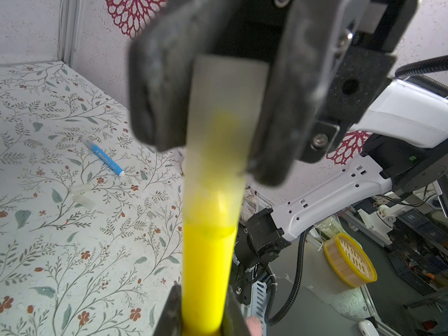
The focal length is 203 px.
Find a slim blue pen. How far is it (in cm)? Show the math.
Location: (106, 158)
Opposite edges: (84, 138), (122, 175)
Apparent span = √((122 - 84)² + (175 - 138)²) = 53 px
Real span ≈ 13.1 cm
Depth = focal length × real span / apparent span = 203 × 13.1 / 53 = 50.2 cm
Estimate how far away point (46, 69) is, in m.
0.583
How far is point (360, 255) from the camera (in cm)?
76.3
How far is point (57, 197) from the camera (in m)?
0.372
